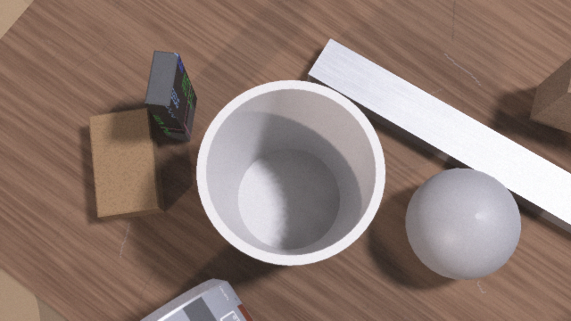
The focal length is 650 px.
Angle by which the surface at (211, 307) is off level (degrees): 48°
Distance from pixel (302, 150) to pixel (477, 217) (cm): 9.5 cm
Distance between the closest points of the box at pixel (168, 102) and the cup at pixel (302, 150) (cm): 2.2 cm
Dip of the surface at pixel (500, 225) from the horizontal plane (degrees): 23°
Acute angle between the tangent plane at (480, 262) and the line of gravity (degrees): 41°
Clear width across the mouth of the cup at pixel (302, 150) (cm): 6.7 cm
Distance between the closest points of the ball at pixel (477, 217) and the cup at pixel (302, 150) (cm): 2.2 cm
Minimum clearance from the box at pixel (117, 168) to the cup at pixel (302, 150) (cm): 3.1 cm
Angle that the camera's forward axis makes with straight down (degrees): 12°
